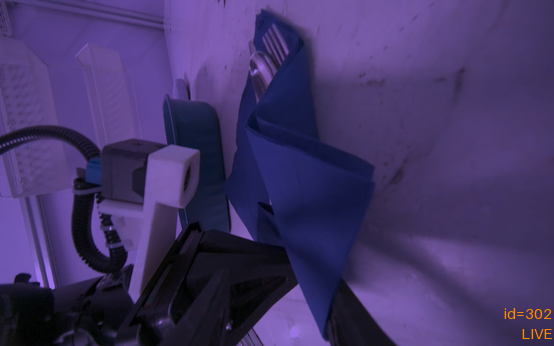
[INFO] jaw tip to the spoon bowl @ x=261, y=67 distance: 130 millimetres
